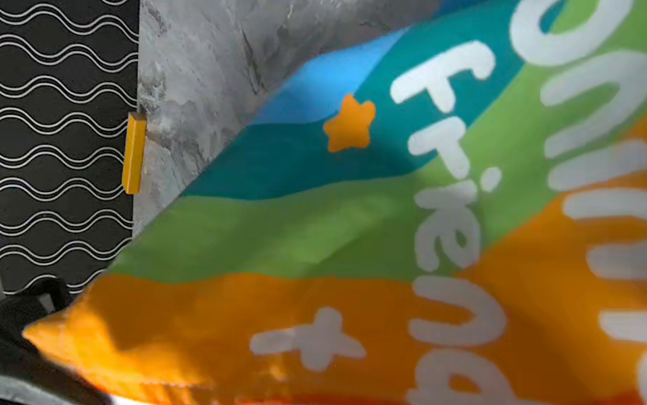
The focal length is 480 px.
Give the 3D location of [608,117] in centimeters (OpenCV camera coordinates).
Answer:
(5.9, -1.7, 11.3)

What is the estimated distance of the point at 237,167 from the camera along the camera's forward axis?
0.190 meters

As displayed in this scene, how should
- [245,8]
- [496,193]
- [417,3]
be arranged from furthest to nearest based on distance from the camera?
[245,8] → [417,3] → [496,193]

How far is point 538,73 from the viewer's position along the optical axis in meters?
0.125

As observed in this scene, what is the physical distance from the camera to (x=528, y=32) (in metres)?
0.128

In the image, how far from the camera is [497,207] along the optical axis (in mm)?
126

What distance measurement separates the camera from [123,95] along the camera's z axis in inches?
24.29

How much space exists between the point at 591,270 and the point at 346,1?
19.6 cm

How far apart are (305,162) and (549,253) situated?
0.089 m

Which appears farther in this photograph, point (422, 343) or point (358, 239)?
point (358, 239)

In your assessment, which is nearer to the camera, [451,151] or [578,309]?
[578,309]

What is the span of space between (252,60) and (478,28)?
0.748 ft

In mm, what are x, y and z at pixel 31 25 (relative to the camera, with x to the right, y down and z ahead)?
(-362, -207, 534)

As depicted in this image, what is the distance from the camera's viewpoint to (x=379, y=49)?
171 mm

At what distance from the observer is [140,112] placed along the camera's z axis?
0.552 metres

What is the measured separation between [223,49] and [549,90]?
0.301 m

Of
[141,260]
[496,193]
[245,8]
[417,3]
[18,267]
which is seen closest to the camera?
[496,193]

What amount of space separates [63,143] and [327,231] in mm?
555

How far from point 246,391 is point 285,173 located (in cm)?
8.0

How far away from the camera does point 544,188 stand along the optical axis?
11.9 cm

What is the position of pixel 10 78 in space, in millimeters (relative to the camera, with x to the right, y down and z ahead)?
(-386, -144, 528)

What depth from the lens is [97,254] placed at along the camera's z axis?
627mm
